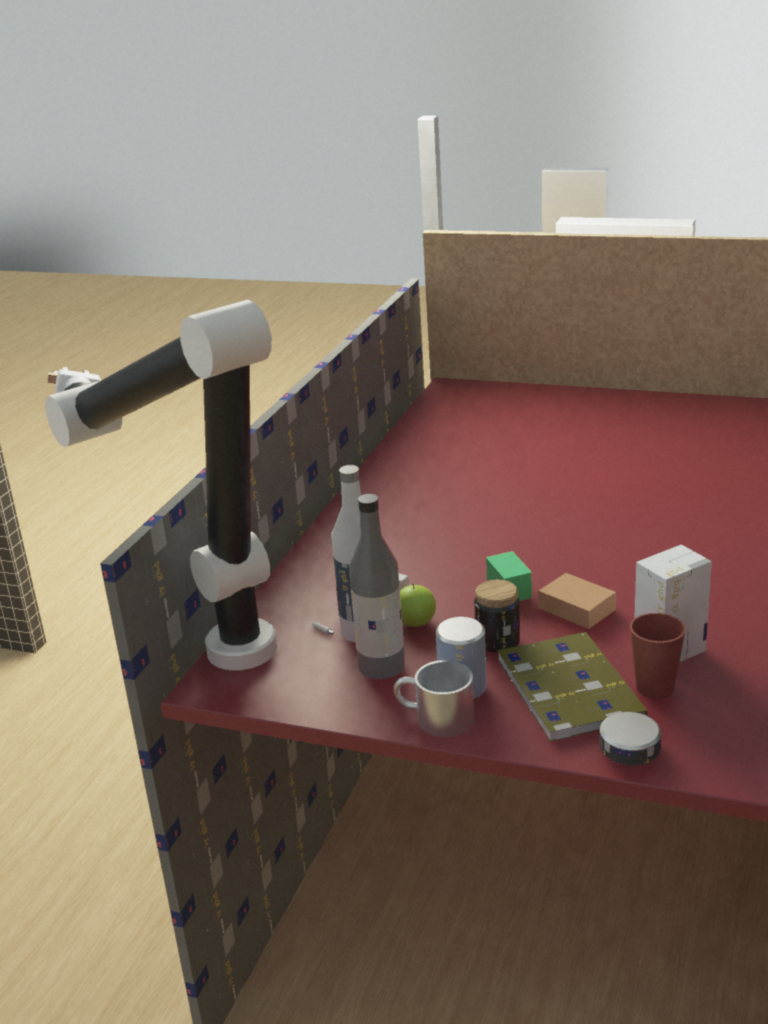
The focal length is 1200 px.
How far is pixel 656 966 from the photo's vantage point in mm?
2354

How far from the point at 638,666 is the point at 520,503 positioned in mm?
671

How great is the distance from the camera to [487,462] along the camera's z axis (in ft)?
8.495

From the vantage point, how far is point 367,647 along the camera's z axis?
6.160 ft

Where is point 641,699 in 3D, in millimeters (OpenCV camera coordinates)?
(388, 282, 1806)

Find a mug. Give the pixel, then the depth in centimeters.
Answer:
[441,707], 173.3 centimeters

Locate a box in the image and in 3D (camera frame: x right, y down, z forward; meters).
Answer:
(677,592), at (0.445, 0.122, 1.818)

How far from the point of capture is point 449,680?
1.808 metres

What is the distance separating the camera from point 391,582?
6.008ft

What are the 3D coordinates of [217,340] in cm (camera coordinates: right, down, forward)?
(-22.5, -23.1, 161.9)

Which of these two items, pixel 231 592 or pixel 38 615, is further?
pixel 38 615

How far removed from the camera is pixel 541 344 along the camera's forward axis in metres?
2.928

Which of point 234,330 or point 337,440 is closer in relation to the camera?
point 234,330

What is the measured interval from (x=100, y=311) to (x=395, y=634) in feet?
16.654

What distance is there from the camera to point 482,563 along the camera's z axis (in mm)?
2203

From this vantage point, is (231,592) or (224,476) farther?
(231,592)

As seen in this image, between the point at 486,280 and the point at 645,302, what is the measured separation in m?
0.383

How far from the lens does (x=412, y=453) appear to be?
2658 millimetres

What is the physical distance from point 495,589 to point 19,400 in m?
3.966
